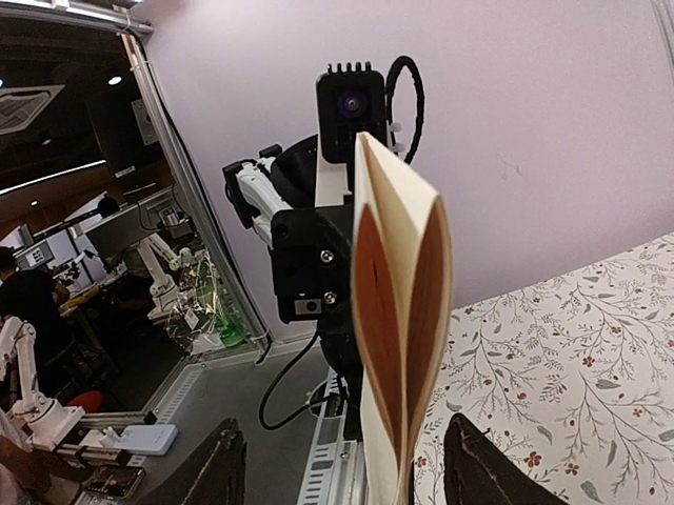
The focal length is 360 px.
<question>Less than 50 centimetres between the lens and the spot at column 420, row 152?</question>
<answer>No.</answer>
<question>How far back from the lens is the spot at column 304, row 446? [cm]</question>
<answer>Close to 44.6 centimetres.</answer>
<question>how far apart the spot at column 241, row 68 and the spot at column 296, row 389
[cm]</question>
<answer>My estimate is 57.5 centimetres.</answer>
